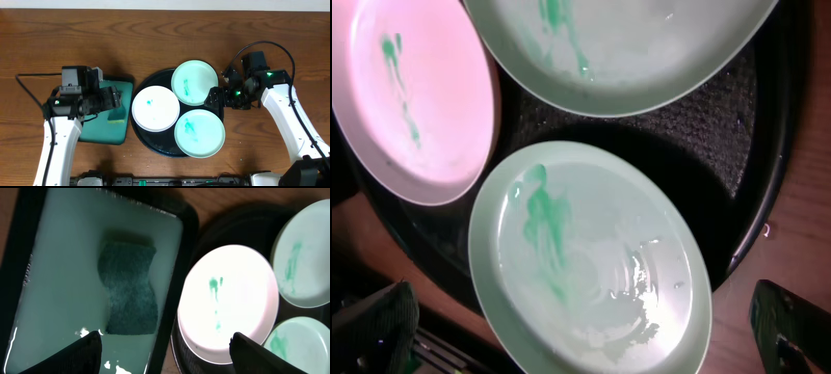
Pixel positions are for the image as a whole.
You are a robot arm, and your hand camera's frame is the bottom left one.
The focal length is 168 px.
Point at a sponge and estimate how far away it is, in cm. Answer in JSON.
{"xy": [128, 288], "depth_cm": 20.6}
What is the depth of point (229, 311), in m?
0.28
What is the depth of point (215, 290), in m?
0.27
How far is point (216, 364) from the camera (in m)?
0.28
